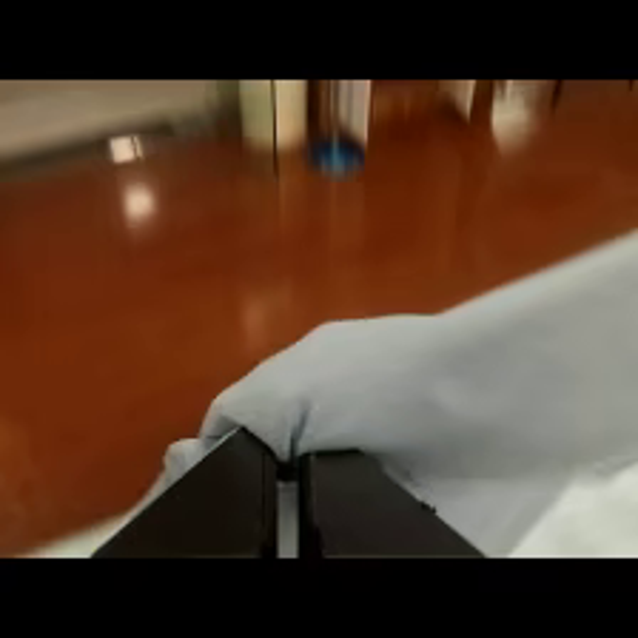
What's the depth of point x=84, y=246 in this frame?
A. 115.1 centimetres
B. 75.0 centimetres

A

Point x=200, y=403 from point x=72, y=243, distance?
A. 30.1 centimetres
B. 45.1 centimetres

B

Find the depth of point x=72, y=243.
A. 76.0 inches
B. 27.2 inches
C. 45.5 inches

C

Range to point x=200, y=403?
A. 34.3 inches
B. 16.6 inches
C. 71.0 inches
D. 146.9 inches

A

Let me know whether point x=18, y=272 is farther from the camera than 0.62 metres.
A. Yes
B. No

A

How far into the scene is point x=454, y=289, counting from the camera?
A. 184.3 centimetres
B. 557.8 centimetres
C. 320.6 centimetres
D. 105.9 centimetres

D

